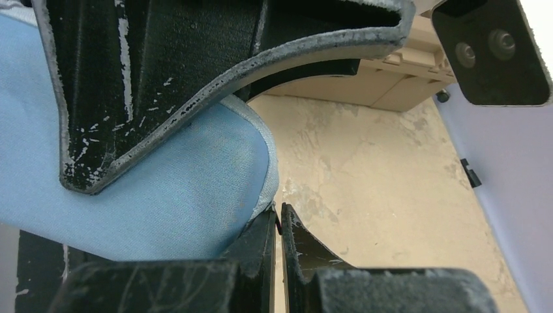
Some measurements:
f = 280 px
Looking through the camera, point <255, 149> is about 10.7 cm away.
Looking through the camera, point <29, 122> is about 9.9 cm away.
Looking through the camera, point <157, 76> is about 8.6 cm away.
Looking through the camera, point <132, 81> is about 8.7 cm away.
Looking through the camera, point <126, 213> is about 10.6 cm away.
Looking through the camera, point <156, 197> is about 10.5 cm away.
